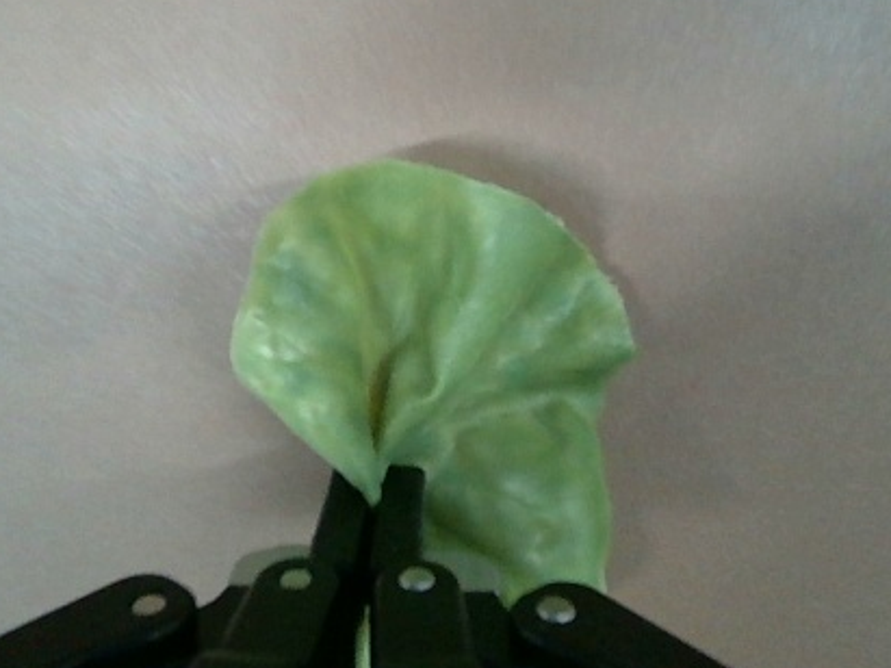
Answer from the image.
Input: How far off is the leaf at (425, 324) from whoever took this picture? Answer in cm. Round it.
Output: 15 cm
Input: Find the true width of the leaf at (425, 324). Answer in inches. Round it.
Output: 3 in
